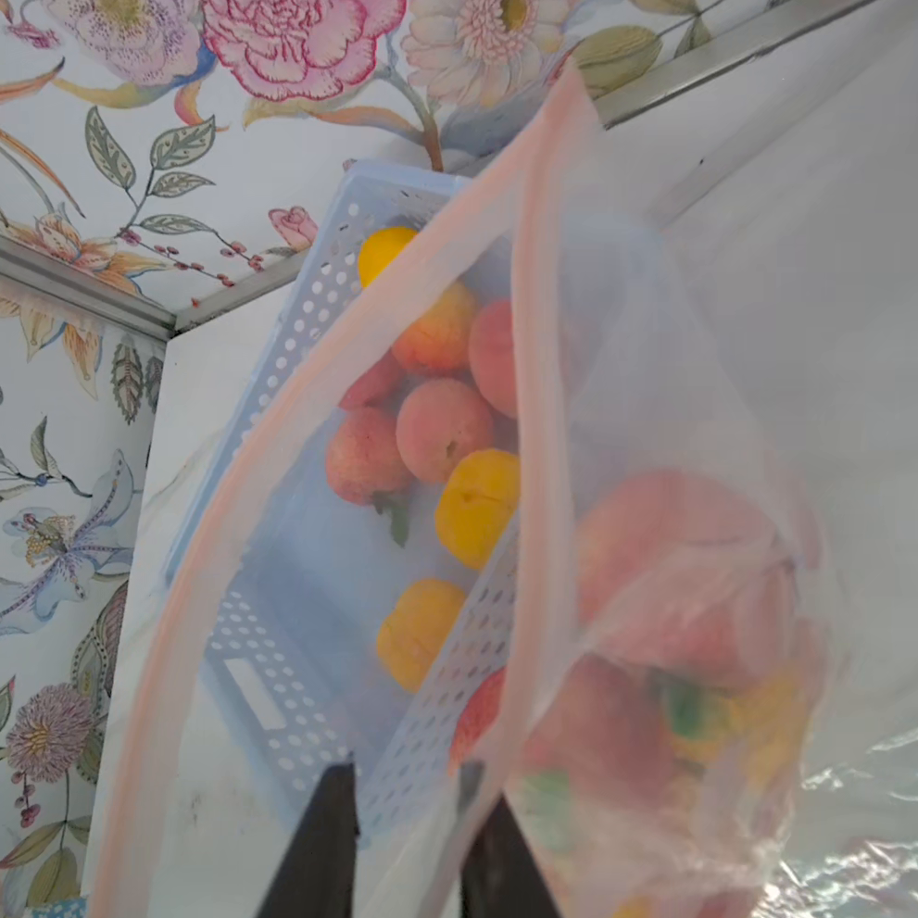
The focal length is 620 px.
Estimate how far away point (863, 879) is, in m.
0.244
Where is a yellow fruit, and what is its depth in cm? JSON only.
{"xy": [411, 636], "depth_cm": 33.6}
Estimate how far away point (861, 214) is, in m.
0.298
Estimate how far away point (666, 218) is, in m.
0.362
